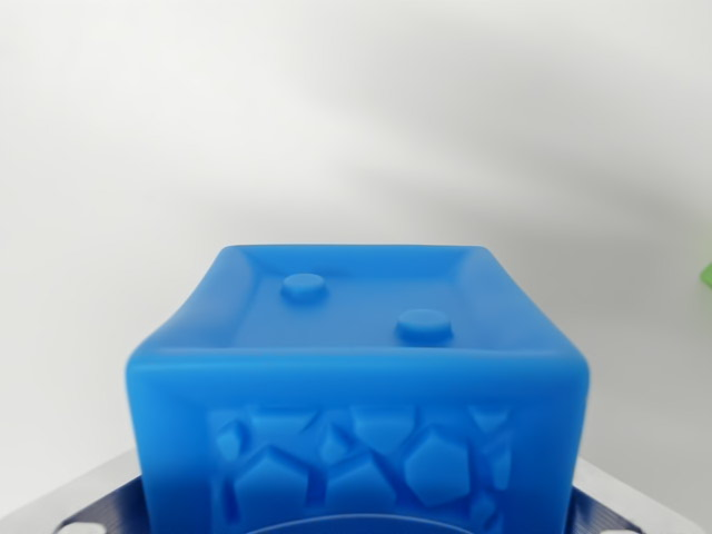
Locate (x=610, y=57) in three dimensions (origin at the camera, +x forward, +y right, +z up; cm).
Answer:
(24.0, 10.4, 9.0)

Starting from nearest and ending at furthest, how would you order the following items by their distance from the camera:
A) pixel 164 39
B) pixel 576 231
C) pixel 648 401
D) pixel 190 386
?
1. pixel 190 386
2. pixel 164 39
3. pixel 576 231
4. pixel 648 401

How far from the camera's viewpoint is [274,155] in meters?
0.251

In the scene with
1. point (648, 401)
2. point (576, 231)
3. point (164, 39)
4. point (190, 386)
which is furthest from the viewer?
point (648, 401)

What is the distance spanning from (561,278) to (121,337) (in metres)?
0.213

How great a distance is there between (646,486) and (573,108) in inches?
7.87

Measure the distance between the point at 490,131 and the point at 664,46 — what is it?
79 mm

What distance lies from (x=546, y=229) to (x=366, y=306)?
193mm

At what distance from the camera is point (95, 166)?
0.252 metres

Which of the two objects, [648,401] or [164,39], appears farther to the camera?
[648,401]

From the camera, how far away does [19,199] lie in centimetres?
25.6

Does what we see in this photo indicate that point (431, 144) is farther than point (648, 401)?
No

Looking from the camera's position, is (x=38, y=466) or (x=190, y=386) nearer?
(x=190, y=386)

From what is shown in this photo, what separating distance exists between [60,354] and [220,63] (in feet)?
0.524

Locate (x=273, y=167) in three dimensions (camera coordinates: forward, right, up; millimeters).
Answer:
(252, -41, 45)

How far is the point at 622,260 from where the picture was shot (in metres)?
0.265

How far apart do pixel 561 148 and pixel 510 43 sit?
5.0 centimetres

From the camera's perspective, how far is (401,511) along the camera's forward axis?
0.247ft

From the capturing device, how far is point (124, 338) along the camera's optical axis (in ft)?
0.901

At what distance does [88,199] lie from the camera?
0.840 feet

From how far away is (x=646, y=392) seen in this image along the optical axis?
28.3 centimetres

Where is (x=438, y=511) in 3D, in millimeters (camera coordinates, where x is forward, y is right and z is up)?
(76, 10, -32)

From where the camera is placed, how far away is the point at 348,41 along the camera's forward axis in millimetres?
238
